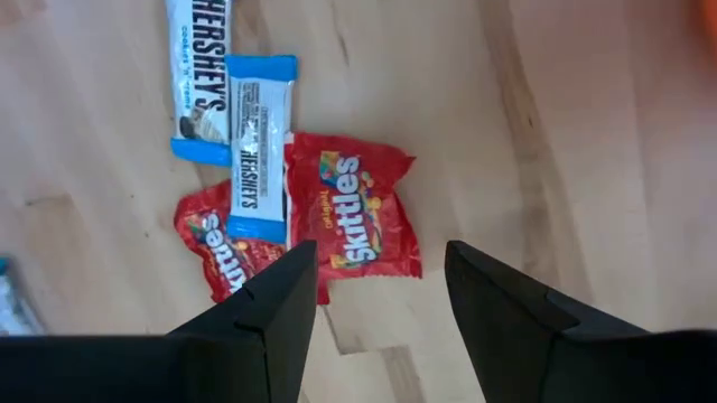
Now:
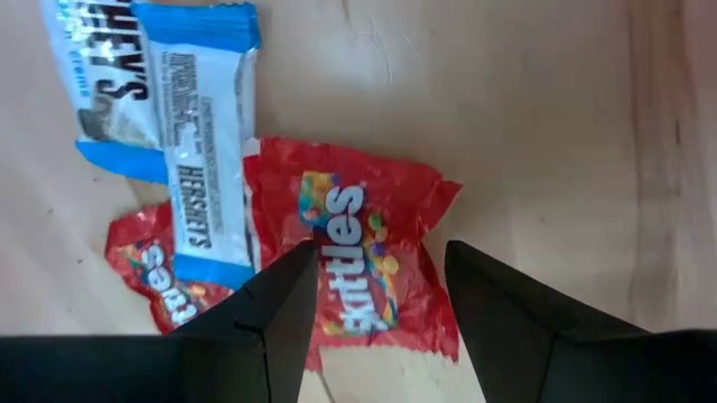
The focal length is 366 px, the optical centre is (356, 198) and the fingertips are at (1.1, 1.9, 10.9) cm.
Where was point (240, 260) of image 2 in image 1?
[276, 217]
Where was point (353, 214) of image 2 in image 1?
[353, 173]
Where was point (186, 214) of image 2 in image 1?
[242, 184]
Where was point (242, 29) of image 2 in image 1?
[288, 69]
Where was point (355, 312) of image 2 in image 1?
[354, 242]
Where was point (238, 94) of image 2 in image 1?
[284, 106]
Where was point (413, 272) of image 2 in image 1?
[390, 208]
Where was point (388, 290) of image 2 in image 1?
[375, 222]
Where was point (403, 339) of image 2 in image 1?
[386, 268]
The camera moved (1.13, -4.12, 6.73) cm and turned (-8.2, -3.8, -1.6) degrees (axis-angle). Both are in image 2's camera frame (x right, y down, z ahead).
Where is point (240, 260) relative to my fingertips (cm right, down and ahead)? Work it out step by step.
Same point in image 1: (276, 217)
Lens distortion: small
Corrected for the turn = (276, 217) rotated by (8.2, 3.8, 1.6) degrees = (301, 163)
Disparity in y = 163 - 260 = -97 px
Pixels from centre = 163 - 198 = -35 px
Depth = (focal length · move down - pixels from centre · move ahead) / disparity = (366 · (-4.12) - (-35) · 6.73) / (-97) = (-1507.92 - (-235.55)) / (-97) = -1272.37 / (-97) = 13.1 cm
Right of the camera = (x - centre x) · depth / focal length = (240 - 356) · 13.1 / 366 = -4.2 cm
Down from the camera = (y - centre y) · depth / focal length = (260 - 198) · 13.1 / 366 = 2.2 cm
From the fingertips = (right, down, depth) - fingertips = (-4.2, 2.2, 13.1) - (1.1, 1.9, 10.9) = (-5.3, 0.3, 2.2) cm
Would the fingertips close on that exact spot? no
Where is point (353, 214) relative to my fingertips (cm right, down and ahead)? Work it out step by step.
Same point in image 1: (353, 173)
Lens distortion: small
Corrected for the turn = (353, 173) rotated by (8.2, 3.8, 1.6) degrees = (379, 120)
Disparity in y = 120 - 214 = -94 px
Pixels from centre = 120 - 198 = -78 px
Depth = (focal length · move down - pixels from centre · move ahead) / disparity = (366 · (-4.12) - (-78) · 6.73) / (-94) = (-1507.92 - (-524.94)) / (-94) = -982.98 / (-94) = 10.5 cm
Right of the camera = (x - centre x) · depth / focal length = (353 - 356) · 10.5 / 366 = -0.1 cm
Down from the camera = (y - centre y) · depth / focal length = (214 - 198) · 10.5 / 366 = 0.5 cm
From the fingertips = (right, down, depth) - fingertips = (-0.1, 0.5, 10.5) - (1.1, 1.9, 10.9) = (-1.2, -1.4, -0.4) cm
Would the fingertips close on that exact spot? maybe
